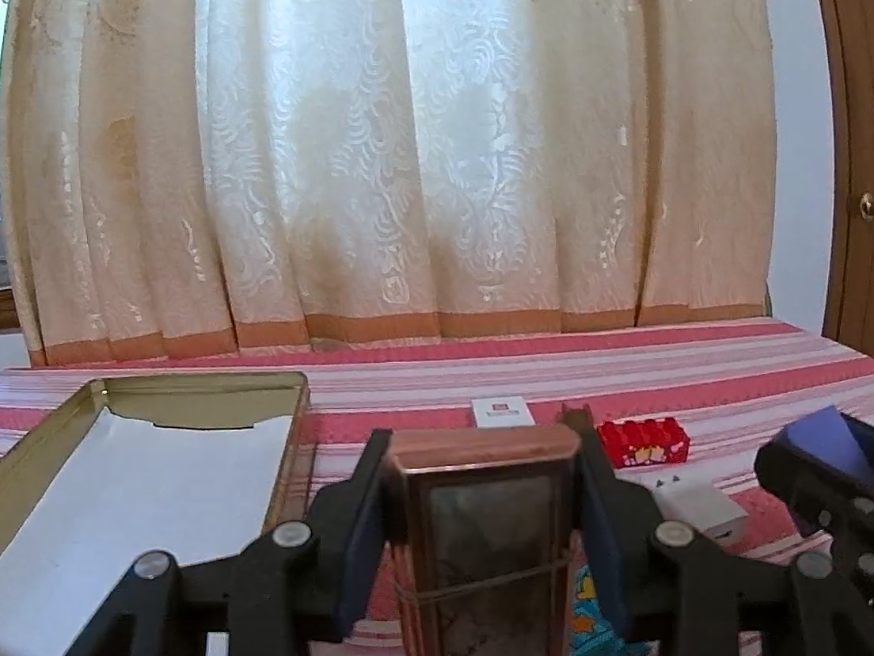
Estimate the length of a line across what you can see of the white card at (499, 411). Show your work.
Actual size ≈ 4.0 cm
Edge pixels: (473, 413), (529, 410)
Size in the image = √((529 − 473)² + (413 − 410)²) = 56 px
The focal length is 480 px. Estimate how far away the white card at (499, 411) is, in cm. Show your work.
Depth = focal length × actual size / size in the image = 480 × 4.0 / 56 = 34.3 cm
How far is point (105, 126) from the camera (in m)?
0.40
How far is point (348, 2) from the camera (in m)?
0.43
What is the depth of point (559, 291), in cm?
60.5
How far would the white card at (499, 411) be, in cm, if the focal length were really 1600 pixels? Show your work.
Depth = focal length × actual size / size in the image = 1600 × 4.0 / 56 = 114.3 cm
